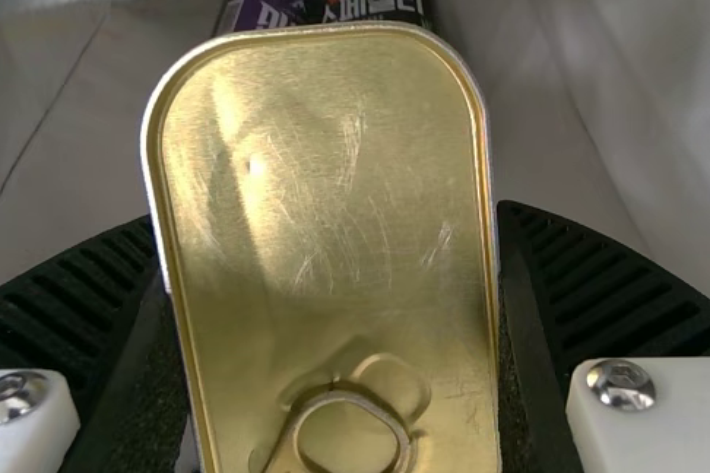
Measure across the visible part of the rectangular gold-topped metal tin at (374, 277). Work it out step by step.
True size ≈ 5.3 cm
Edges: (171, 294), (497, 268)
Size in the image = √((497 − 171)² + (294 − 268)²) = 327 px
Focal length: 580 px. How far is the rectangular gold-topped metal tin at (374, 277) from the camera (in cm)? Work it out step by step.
Depth = focal length × true size / size in the image = 580 × 5.3 / 327 = 9.4 cm
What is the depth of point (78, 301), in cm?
8.4
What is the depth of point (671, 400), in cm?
6.1
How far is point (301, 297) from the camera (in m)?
0.094
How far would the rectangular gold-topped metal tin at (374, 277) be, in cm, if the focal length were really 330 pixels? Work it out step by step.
Depth = focal length × true size / size in the image = 330 × 5.3 / 327 = 5.3 cm
